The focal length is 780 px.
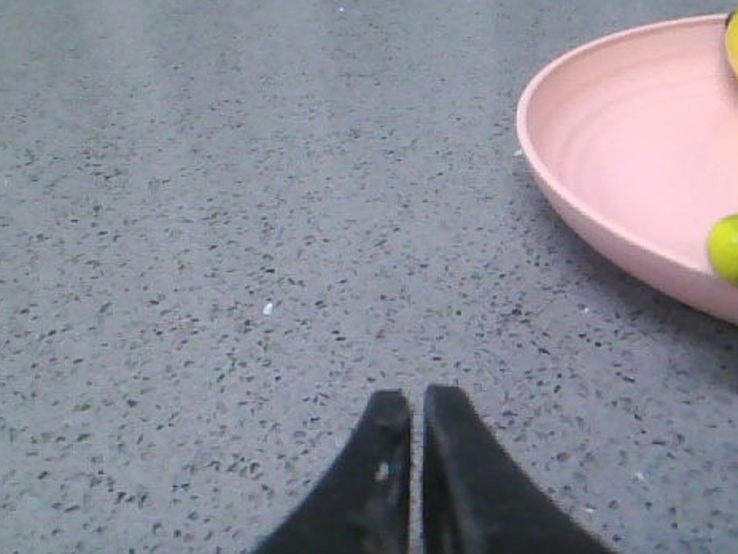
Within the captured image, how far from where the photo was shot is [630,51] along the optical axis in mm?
307

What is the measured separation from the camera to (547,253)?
0.237m

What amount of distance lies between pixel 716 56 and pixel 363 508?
297mm

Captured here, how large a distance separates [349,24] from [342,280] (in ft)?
0.802

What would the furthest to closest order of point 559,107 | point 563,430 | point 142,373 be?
point 559,107 > point 142,373 > point 563,430

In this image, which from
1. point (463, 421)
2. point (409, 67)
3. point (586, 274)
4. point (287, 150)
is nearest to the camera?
point (463, 421)

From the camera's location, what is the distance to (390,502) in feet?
0.264

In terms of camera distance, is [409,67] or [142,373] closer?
[142,373]

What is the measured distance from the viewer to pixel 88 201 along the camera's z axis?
0.930 ft

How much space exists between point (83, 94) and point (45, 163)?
0.068 m

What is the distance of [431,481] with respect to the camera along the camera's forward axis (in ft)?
0.316

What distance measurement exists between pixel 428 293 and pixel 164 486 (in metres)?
0.089

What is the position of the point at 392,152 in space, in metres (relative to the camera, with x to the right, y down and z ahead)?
(0.009, -0.048, 0.300)

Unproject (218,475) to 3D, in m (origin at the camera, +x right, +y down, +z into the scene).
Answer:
(-0.033, 0.044, 0.176)

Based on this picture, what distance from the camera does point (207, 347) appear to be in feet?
0.697

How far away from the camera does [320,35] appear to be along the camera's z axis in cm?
41.8

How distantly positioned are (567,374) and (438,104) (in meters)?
0.174

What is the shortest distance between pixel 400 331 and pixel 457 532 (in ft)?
0.450

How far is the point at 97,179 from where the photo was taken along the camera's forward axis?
0.297 meters

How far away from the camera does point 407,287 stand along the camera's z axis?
228mm

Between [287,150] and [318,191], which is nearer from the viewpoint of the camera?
[318,191]

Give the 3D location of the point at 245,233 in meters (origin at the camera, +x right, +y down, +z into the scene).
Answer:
(-0.040, -0.014, 0.259)

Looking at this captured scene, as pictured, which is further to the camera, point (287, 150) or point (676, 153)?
point (287, 150)
